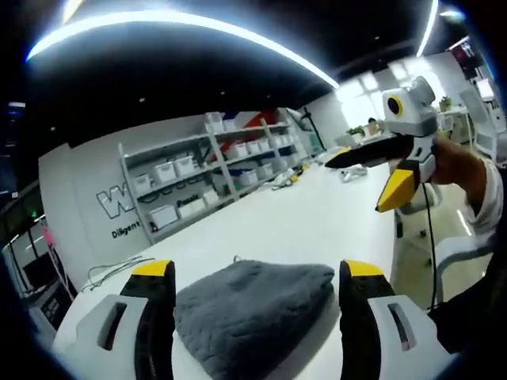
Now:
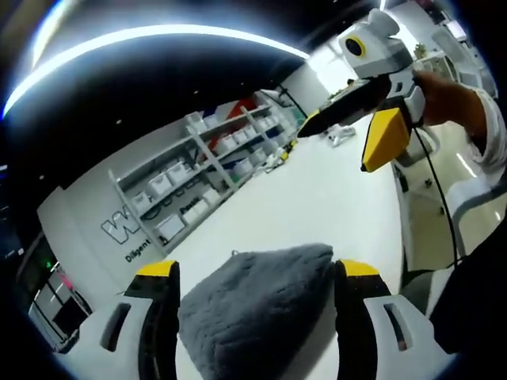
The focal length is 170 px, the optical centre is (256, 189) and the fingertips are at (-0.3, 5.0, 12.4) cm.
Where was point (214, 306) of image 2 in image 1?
[220, 303]
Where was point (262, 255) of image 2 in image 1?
[269, 265]
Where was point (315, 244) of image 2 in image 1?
[319, 265]
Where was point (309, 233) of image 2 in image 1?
[308, 253]
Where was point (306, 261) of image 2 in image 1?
[313, 277]
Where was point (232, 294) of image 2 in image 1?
[240, 294]
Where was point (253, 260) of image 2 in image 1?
[260, 268]
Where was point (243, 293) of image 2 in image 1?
[251, 295]
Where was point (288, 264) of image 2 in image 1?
[297, 277]
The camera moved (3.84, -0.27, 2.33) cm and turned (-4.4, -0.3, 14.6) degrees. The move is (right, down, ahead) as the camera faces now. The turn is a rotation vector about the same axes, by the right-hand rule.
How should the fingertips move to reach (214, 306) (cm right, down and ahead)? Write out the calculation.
In image 1: (220, 303)
Lens distortion: too large to triangulate
Depth ≈ 15.0 cm
Right of the camera ≈ -4.7 cm
Down from the camera ≈ 12.9 cm
From the fingertips = (right, down, depth) - fingertips = (-4.7, 12.9, 15.0) - (-0.3, 5.0, 12.4) = (-4.4, 7.9, 2.6) cm
Is that point where the fingertips would close? no
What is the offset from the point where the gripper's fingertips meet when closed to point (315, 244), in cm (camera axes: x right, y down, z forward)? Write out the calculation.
In image 1: (319, 265)
Lens distortion: too large to triangulate
Depth ≈ 16.8 cm
Right of the camera ≈ 6.3 cm
Down from the camera ≈ 5.9 cm
From the fingertips = (right, down, depth) - fingertips = (6.3, 5.9, 16.8) - (-0.3, 5.0, 12.4) = (6.6, 0.9, 4.4) cm
Is that point where the fingertips would close? no
